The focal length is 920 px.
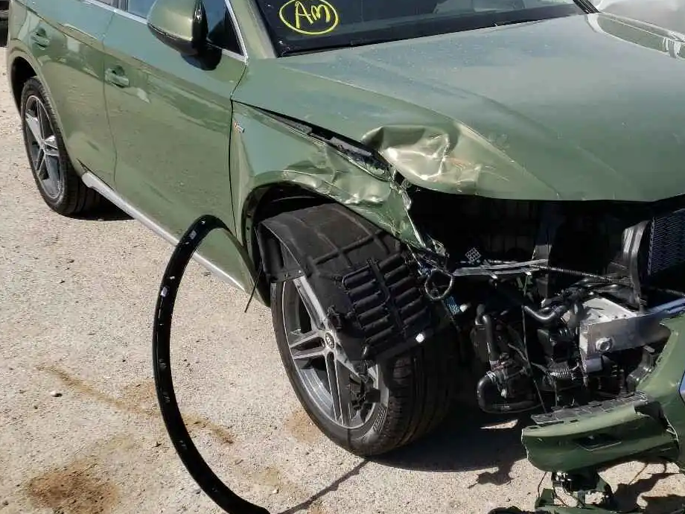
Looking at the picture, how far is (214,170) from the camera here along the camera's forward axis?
3.50 meters

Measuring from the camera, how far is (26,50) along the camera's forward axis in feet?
17.3

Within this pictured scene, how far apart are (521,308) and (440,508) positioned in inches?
31.1

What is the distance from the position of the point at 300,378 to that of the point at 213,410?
500 mm

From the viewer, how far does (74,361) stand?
13.6 feet

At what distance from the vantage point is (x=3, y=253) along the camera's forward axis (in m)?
5.36

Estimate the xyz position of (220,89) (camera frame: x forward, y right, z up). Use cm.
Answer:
(337, -44, 61)

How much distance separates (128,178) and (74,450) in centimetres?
140

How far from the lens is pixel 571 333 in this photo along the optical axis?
252 cm

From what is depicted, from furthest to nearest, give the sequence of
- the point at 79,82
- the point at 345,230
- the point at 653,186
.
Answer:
1. the point at 79,82
2. the point at 345,230
3. the point at 653,186

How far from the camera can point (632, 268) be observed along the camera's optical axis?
7.92 feet

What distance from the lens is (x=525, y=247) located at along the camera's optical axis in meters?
2.66

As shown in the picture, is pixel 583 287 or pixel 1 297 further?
pixel 1 297

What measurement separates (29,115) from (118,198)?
1.37 metres

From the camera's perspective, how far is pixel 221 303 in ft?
14.8

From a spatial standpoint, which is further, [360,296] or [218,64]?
[218,64]

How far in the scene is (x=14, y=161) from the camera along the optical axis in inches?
280

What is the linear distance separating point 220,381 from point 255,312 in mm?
606

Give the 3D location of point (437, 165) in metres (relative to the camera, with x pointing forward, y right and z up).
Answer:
(2.51, 0.26, 0.25)

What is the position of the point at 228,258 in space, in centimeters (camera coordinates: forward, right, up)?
(372, -45, -1)

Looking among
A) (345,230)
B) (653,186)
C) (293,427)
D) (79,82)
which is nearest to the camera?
(653,186)

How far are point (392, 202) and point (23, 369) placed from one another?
7.13 ft

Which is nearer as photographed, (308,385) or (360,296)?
(360,296)
